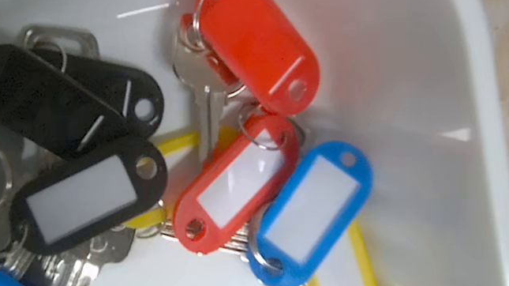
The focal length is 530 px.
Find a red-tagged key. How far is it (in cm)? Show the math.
Pixel: (248, 31)
Edges: (226, 66), (287, 19)
Apparent span = √((287 − 226)² + (66 − 19)²) = 77 px
Real span ≈ 2.1 cm
Distance from the camera = focal length × real span / apparent span = 530 × 2.1 / 77 = 14.5 cm
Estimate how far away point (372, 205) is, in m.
0.161
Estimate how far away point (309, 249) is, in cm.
15.9
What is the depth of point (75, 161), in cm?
15.2
